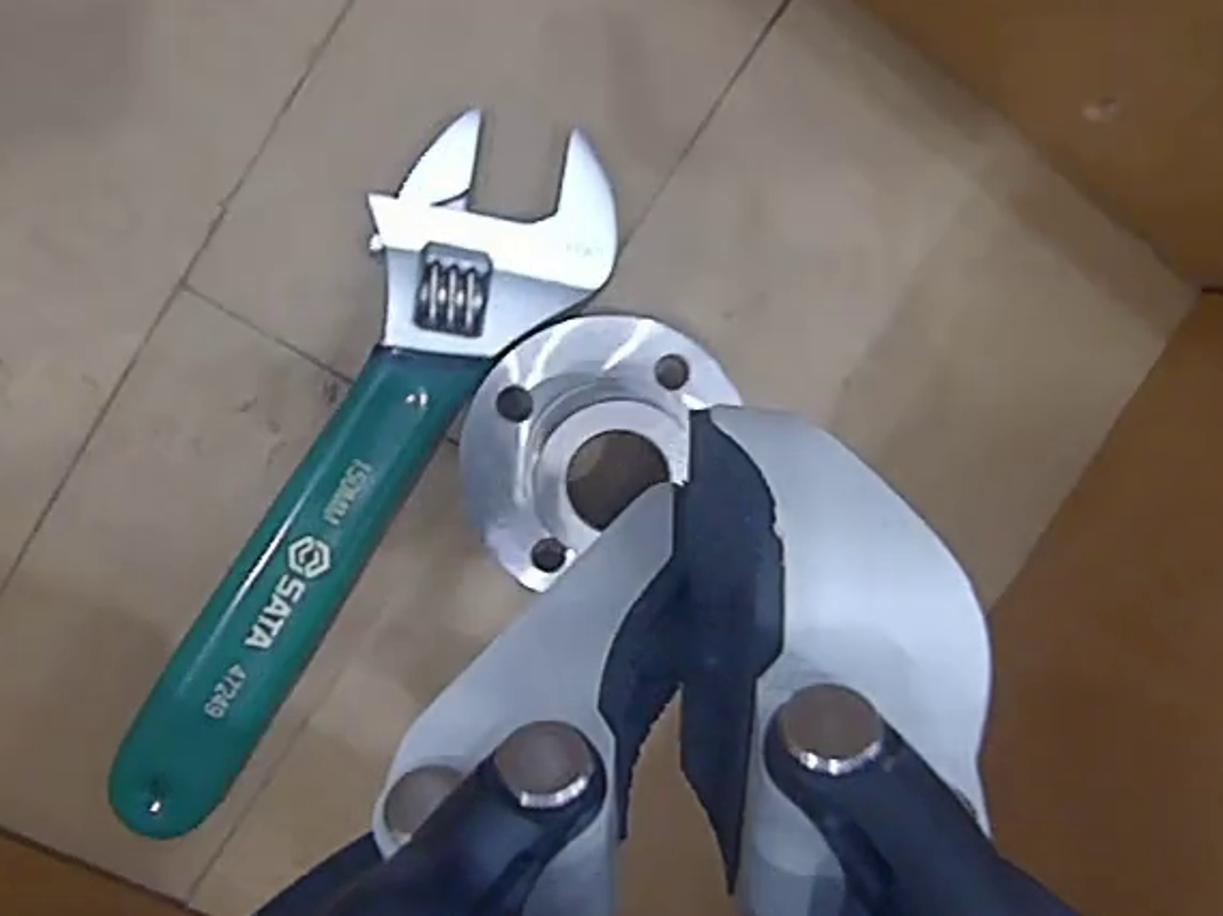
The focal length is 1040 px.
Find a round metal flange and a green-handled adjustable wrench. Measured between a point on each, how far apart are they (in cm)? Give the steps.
Round metal flange: pixel (580, 417), depth ≈ 17.8 cm
Green-handled adjustable wrench: pixel (466, 284), depth ≈ 17.9 cm
Offset in the image plane ≈ 3.1 cm
Depth offset = 17.9 - 17.8 = 0.1 cm
Distance = √(offset in the image plane² + depth offset²) = √(3.1² + 0.1²) = 3.1 cm
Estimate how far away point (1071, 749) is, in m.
0.184
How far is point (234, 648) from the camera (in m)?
0.186
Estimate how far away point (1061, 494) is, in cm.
22.2
